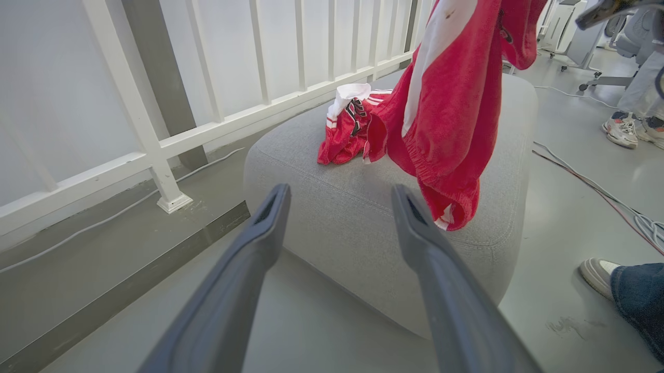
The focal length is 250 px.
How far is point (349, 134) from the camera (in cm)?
43.3
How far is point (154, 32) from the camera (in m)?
0.69
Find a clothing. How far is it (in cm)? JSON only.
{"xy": [356, 101], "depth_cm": 42.9}
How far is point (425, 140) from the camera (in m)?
0.26
